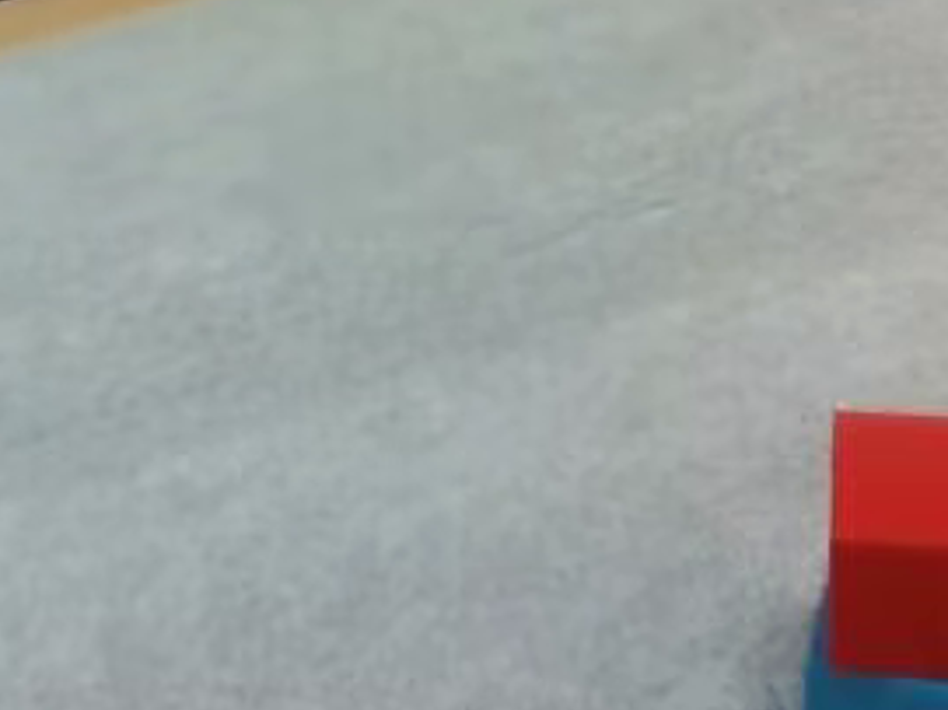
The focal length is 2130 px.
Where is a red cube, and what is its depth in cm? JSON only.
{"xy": [928, 487], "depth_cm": 41.7}
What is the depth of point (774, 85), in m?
0.68
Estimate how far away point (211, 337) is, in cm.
61.8
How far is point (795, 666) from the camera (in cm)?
49.1
